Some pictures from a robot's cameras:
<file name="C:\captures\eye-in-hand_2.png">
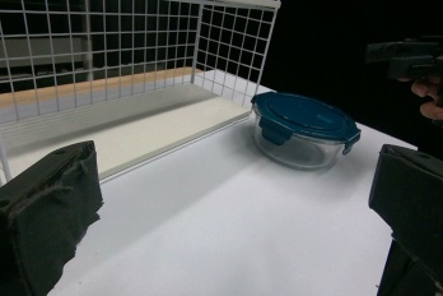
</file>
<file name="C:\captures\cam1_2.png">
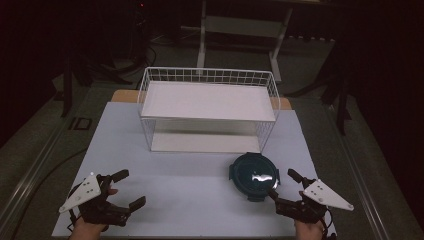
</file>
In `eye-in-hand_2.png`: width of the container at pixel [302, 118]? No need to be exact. To fit around the container at pixel [302, 118], the fingers should spread 132 mm.
